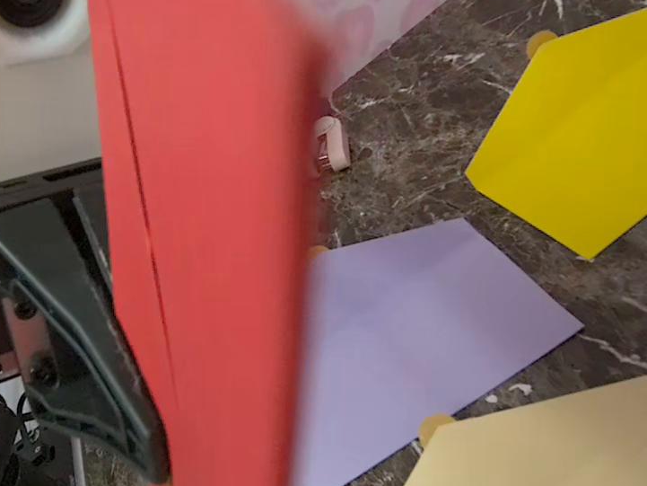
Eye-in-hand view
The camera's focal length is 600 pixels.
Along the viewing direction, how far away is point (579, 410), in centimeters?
About 38.5 cm from the camera.

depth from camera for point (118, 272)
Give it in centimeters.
Roughly 12.5 cm.

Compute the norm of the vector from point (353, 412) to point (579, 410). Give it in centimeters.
Close to 14.1 cm.

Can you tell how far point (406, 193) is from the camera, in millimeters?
570 mm.

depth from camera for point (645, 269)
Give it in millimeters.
Depth: 435 mm.

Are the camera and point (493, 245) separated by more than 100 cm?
nope

